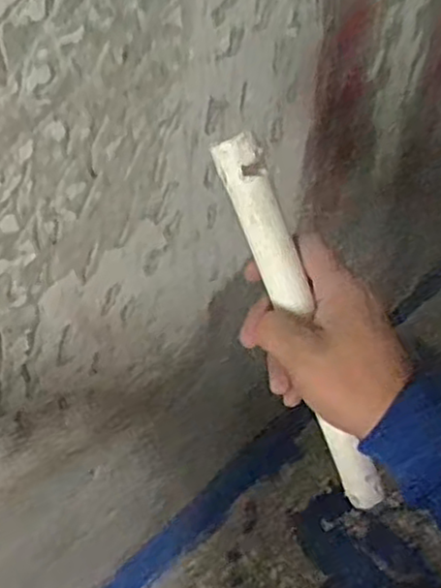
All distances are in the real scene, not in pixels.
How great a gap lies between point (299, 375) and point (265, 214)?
9.5 centimetres

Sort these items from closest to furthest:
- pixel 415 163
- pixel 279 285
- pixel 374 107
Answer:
pixel 279 285
pixel 374 107
pixel 415 163

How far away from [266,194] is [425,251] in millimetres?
644

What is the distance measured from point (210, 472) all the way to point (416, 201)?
45.0 centimetres

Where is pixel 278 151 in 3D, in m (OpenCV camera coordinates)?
(0.052, -0.125, 0.654)

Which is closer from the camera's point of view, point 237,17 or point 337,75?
point 237,17

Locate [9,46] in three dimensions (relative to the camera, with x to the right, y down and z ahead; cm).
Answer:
(-11.1, -13.0, 39.9)

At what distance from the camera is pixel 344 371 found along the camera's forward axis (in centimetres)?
39.7

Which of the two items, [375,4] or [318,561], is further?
[318,561]

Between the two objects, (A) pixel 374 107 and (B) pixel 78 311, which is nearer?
(B) pixel 78 311

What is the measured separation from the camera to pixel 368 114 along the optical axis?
2.455ft

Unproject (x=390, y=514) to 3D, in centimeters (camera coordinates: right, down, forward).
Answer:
(21.9, 28.5, 91.2)

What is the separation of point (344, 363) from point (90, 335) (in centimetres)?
25.1

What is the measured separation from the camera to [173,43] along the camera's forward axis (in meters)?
0.487

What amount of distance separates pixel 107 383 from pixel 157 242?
0.138 metres

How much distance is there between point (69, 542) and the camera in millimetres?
721

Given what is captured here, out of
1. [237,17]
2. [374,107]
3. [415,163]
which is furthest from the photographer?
[415,163]

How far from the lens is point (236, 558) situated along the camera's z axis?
3.088 feet

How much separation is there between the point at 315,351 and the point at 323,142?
351 millimetres

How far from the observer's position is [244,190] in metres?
0.417

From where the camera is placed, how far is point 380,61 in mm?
705

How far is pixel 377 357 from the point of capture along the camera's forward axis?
0.405 m

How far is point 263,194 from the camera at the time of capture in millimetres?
419
